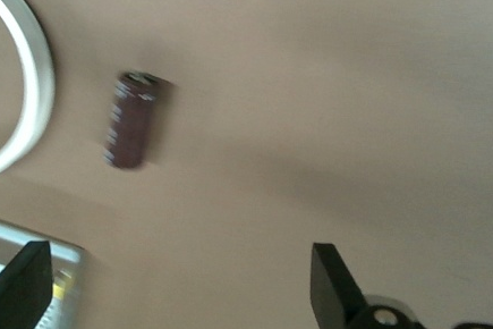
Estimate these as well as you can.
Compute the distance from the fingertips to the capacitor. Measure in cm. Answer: 13.8 centimeters
